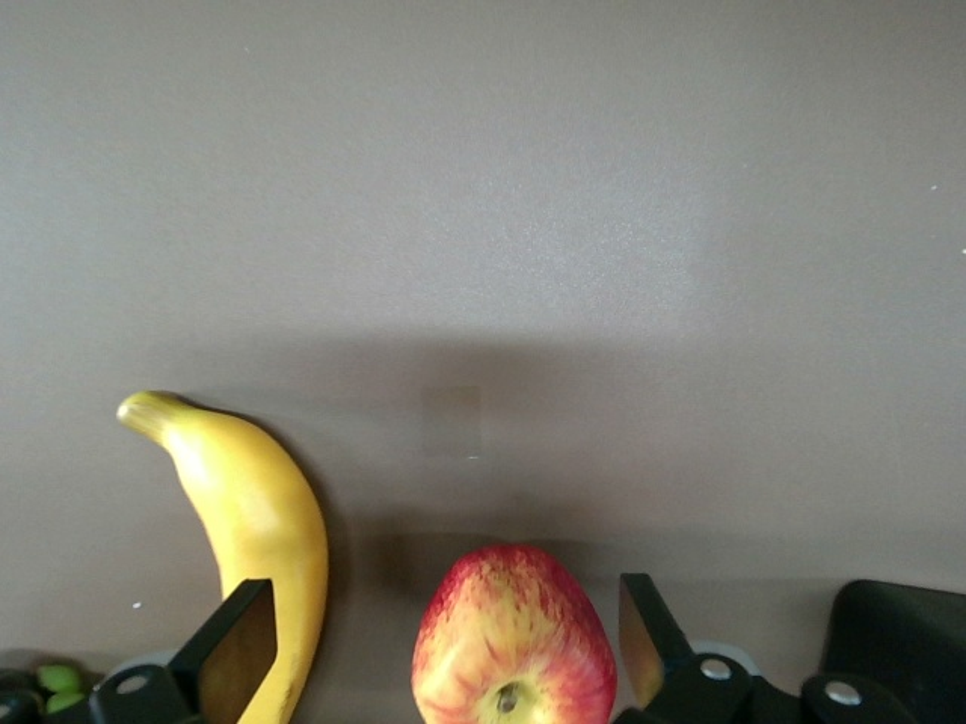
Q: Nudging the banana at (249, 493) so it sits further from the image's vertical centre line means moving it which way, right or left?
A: left
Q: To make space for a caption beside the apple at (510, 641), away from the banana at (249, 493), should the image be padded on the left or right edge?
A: right
